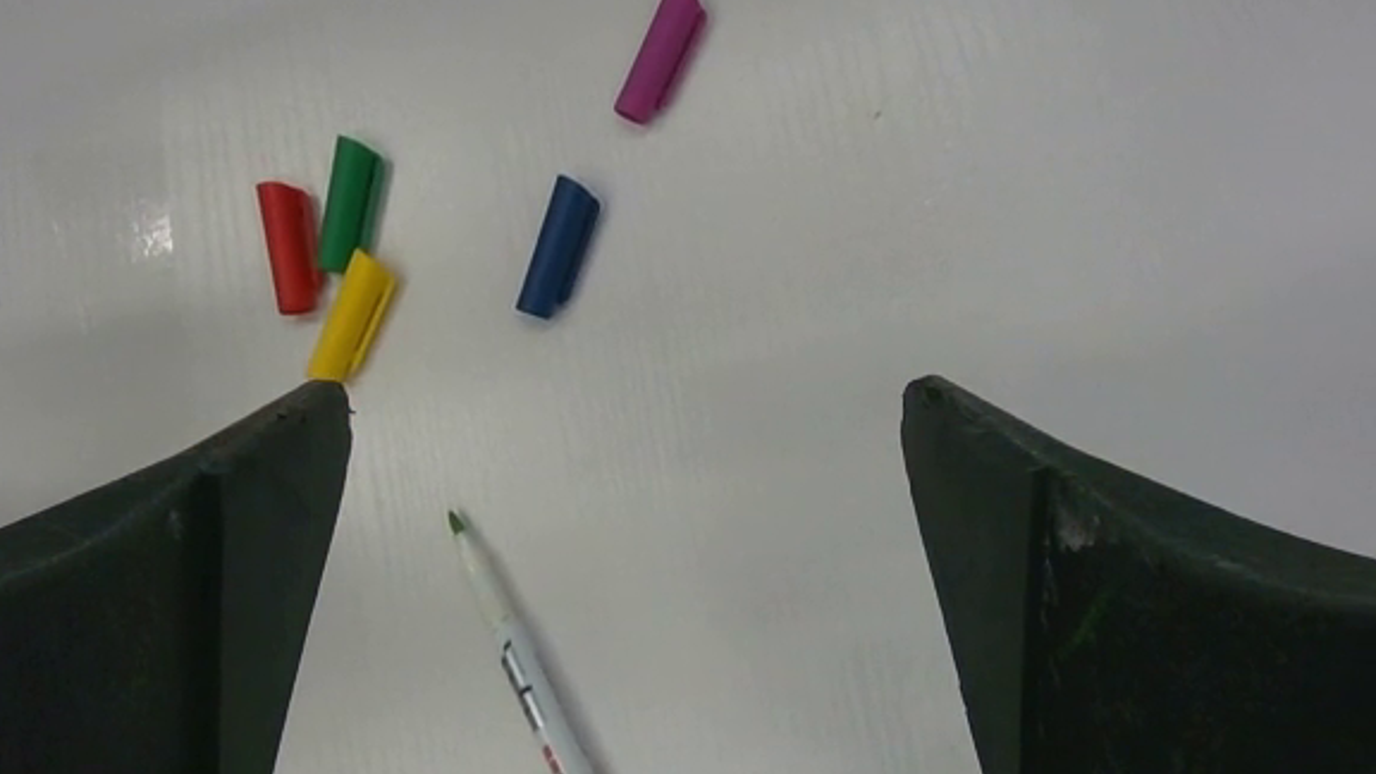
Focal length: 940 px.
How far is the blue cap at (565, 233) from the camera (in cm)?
27.4
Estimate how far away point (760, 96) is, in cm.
27.8
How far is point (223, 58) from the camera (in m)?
0.309
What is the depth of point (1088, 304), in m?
0.256
